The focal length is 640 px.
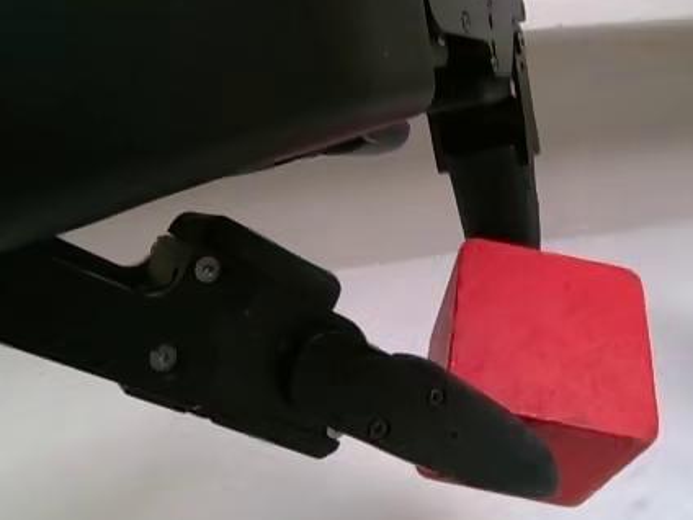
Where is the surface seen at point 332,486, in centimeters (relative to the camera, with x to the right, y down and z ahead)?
(-0.5, 8.4, 24.0)

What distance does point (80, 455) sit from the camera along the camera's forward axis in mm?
270

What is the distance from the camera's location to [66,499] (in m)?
0.248

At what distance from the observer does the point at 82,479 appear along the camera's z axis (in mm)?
257

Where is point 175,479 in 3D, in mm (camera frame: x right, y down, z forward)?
(-66, 85, 251)

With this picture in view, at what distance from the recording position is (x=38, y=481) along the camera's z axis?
0.848 feet

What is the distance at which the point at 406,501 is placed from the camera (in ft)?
0.748

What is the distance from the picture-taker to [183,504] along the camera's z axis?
23.9 centimetres

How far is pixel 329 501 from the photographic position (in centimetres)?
23.3

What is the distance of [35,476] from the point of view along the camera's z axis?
0.855ft

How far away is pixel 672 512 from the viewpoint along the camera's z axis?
20.5 centimetres
